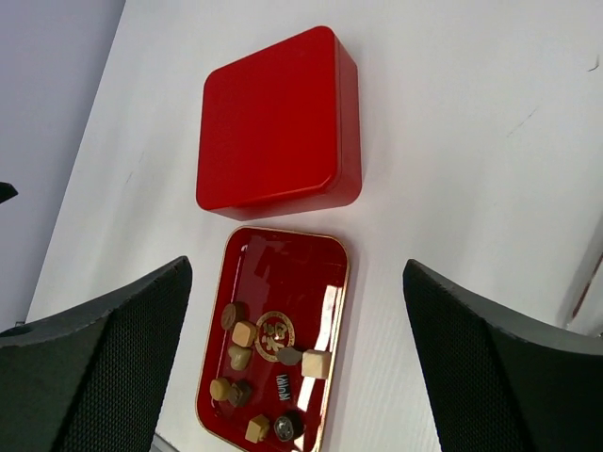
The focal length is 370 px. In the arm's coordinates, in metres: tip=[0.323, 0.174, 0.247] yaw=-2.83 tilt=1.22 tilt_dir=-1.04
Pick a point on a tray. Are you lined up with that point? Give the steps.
Tray: at (287, 277)
Spot straight below the gripper: (427, 306)
Error right in the image ~ -0.152 m
Error up in the image ~ 0.037 m
Image right, in the arm's axes = (cos(yaw), sin(yaw)) = (cos(-2.83), sin(-2.83)) = (-0.952, -0.307)
Image up, in the arm's axes = (-sin(yaw), cos(yaw)) = (0.307, -0.952)
Move = error right * image right + error up * image up = -0.152 * (-0.952, -0.307) + 0.037 * (0.307, -0.952) = (0.156, 0.011) m
Goal = tip + move = (0.323, 0.174) + (0.156, 0.011) = (0.479, 0.185) m
Length of the move = sqrt(0.156**2 + 0.011**2) = 0.156 m
Lined up (within 0.02 m)? 0.156 >= 0.02, so no
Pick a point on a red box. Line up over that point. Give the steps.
Red box: at (279, 145)
Spot straight below the gripper: (427, 306)
Error right in the image ~ -0.118 m
Error up in the image ~ 0.161 m
Image right, in the arm's axes = (cos(yaw), sin(yaw)) = (cos(-2.83), sin(-2.83)) = (-0.952, -0.307)
Image up, in the arm's axes = (-sin(yaw), cos(yaw)) = (0.307, -0.952)
Move = error right * image right + error up * image up = -0.118 * (-0.952, -0.307) + 0.161 * (0.307, -0.952) = (0.162, -0.117) m
Goal = tip + move = (0.323, 0.174) + (0.162, -0.117) = (0.485, 0.057) m
Length of the move = sqrt(0.162**2 + (-0.117)**2) = 0.200 m
Lined up before the move (within 0.02 m)? 0.200 >= 0.02, so no
